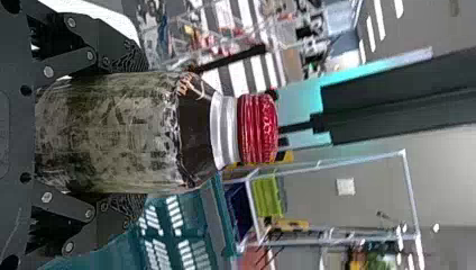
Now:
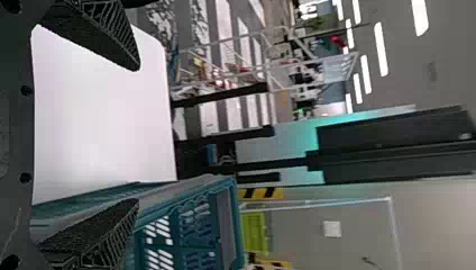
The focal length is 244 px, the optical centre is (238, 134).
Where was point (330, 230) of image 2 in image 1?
[344, 188]
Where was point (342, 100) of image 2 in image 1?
[356, 48]
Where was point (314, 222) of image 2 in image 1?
[327, 182]
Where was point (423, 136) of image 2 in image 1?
[438, 85]
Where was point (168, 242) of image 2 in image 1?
[160, 233]
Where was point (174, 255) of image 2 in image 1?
[167, 244]
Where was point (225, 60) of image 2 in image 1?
[222, 22]
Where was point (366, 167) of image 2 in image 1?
[375, 124]
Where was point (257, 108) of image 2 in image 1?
[263, 70]
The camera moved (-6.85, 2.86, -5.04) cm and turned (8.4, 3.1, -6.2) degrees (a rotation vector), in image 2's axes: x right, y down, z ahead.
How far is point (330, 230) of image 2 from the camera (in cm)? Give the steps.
Match in image 1: (344, 188)
Lens distortion: small
With the camera's turn undone = (344, 188) rotated by (-8.4, -3.1, 6.2) degrees = (325, 236)
Shift in y = 236 - 230 = 6 px, too small to triangulate
Estimated depth ≈ 201.1 cm
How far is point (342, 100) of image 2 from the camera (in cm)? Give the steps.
Match in image 1: (356, 48)
Lens distortion: small
With the camera's turn undone = (356, 48) rotated by (-8.4, -3.1, 6.2) degrees = (342, 100)
Shift in x = 342 - 342 = 0 px, too small to triangulate
Estimated depth ≈ 676.3 cm
